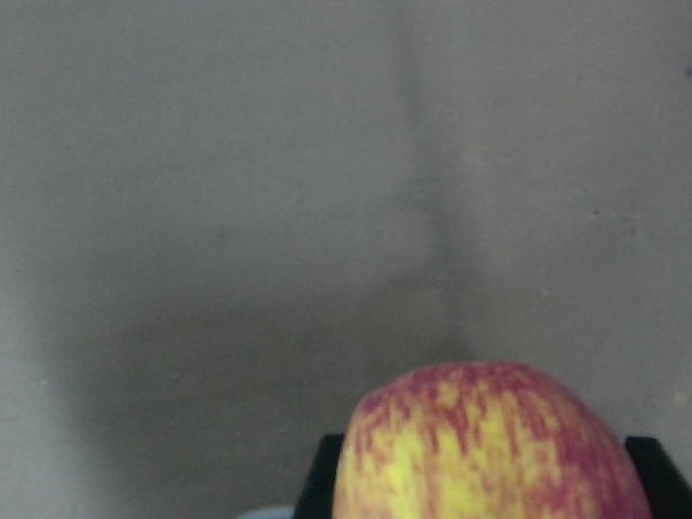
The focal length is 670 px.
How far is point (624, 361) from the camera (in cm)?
15.2
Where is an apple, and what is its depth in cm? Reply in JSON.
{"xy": [485, 488], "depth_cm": 10.3}
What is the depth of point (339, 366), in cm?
15.3
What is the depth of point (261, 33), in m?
0.14
